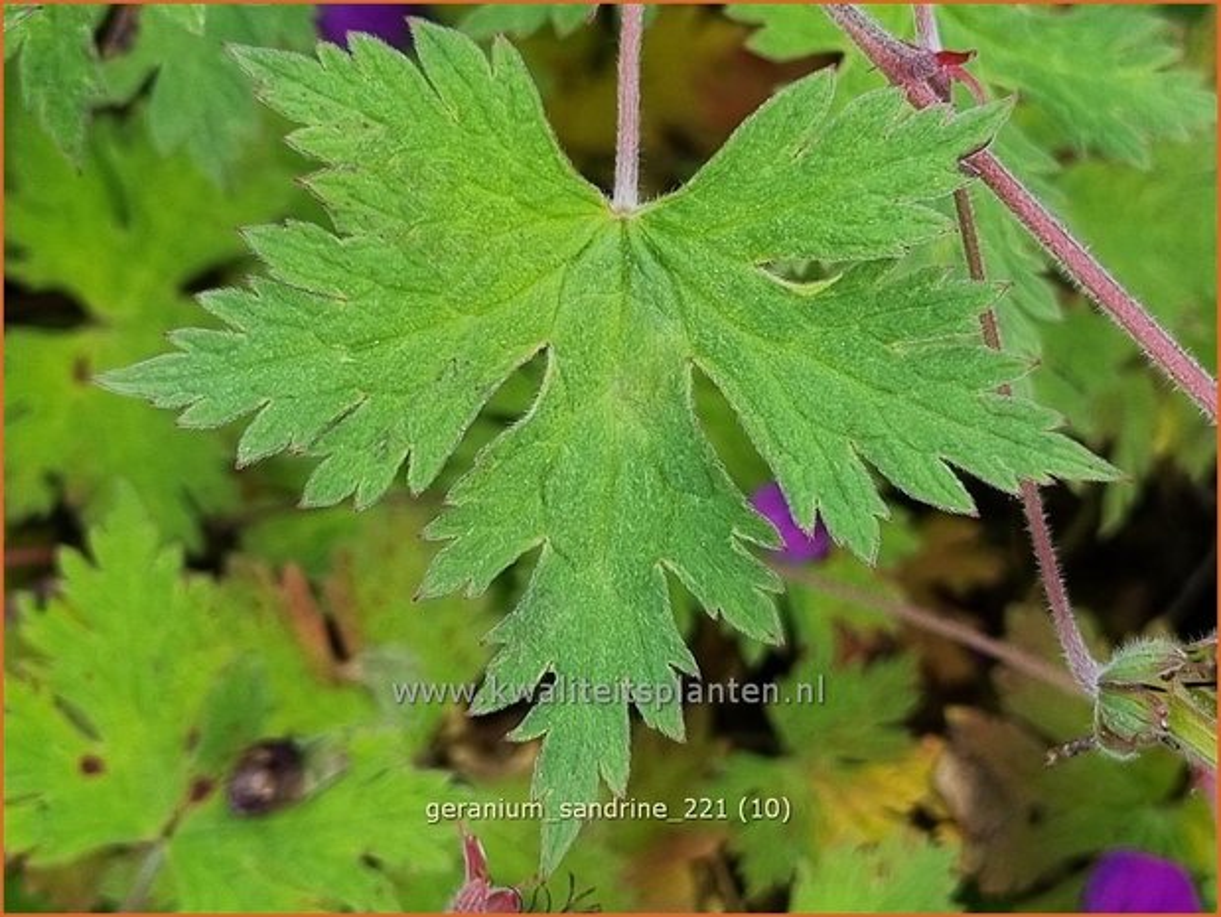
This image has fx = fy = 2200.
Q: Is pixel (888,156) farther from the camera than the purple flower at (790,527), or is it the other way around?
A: The purple flower at (790,527).
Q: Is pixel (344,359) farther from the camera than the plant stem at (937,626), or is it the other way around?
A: The plant stem at (937,626).
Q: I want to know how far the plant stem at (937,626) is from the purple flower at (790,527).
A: 1.9 cm.
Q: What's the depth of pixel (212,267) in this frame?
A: 25.2 cm.
